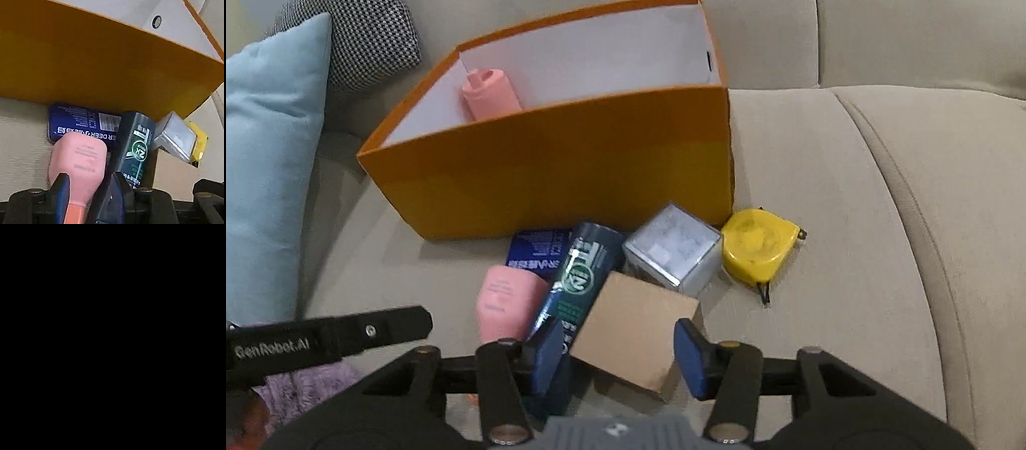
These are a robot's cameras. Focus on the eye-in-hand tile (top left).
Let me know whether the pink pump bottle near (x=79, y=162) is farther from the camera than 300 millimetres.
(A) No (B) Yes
A

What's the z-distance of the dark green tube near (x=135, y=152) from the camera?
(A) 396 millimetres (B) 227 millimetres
B

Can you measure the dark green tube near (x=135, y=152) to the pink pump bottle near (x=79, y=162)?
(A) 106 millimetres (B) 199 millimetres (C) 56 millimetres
C

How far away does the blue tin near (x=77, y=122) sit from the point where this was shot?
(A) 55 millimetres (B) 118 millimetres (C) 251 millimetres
C

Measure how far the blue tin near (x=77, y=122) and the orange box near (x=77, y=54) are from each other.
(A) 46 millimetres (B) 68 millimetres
B

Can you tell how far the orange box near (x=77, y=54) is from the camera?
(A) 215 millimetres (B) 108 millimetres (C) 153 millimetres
A

